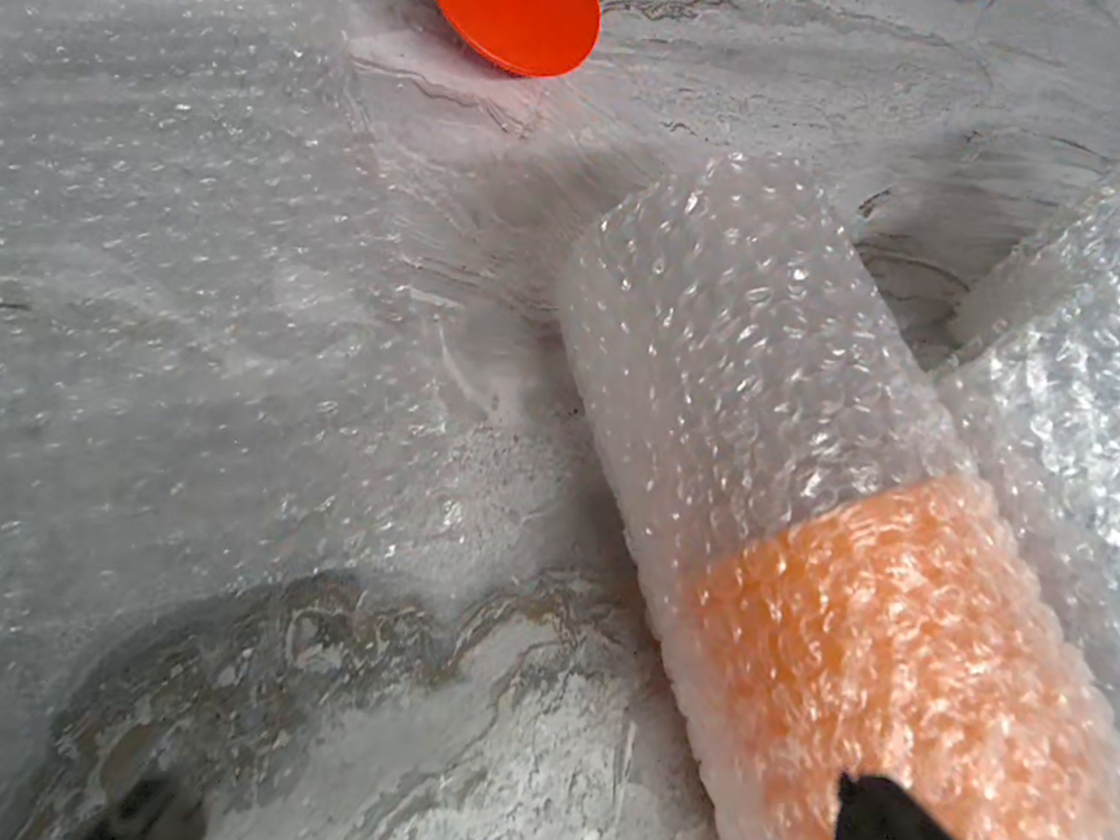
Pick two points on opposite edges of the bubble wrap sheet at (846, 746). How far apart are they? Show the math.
Physical size ≈ 8.3 cm
Opposite edges: (716, 813), (1060, 637)
Size in pixels = sqrt((1060 - 716)^2 + (813 - 637)^2) = 386 px
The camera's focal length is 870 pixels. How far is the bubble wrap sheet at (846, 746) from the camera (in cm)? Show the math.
Distance from the camera = focal length * physical size / size in pixels = 870 * 8.3 / 386 = 18.7 cm
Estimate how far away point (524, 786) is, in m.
0.226
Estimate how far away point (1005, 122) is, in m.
0.419
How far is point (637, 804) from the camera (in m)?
0.231
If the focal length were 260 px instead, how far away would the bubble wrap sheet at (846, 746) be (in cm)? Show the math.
Distance from the camera = focal length * physical size / size in pixels = 260 * 8.3 / 386 = 5.6 cm
